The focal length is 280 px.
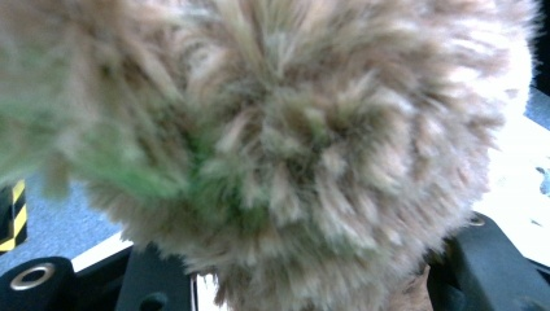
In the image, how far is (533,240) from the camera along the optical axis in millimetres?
350

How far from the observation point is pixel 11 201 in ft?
4.044

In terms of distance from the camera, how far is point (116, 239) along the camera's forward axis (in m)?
0.410

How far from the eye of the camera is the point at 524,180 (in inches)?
15.50

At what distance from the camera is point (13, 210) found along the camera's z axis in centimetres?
120.4

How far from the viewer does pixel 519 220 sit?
1.196 ft

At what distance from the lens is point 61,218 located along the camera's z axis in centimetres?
115.8

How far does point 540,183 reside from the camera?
38.9 centimetres
